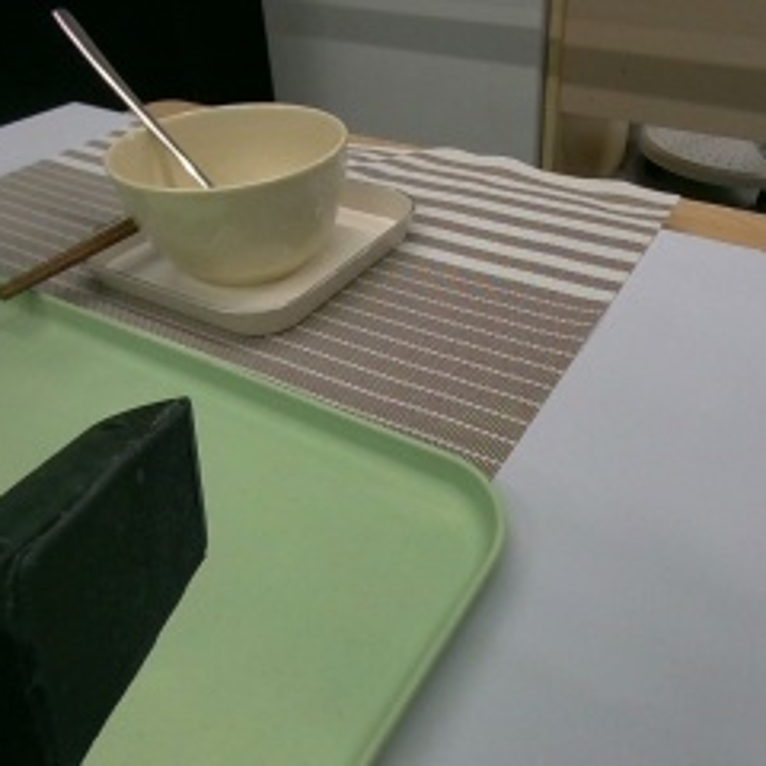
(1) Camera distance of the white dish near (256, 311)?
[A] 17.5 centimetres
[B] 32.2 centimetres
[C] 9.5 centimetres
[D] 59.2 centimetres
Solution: B
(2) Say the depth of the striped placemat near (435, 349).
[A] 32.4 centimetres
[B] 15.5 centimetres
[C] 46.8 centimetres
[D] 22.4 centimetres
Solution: A
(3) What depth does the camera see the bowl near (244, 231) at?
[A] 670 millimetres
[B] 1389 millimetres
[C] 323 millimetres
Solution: C
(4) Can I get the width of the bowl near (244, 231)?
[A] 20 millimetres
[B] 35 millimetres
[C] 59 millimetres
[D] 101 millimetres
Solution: D
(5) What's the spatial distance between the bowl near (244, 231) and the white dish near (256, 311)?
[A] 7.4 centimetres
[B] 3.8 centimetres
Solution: B
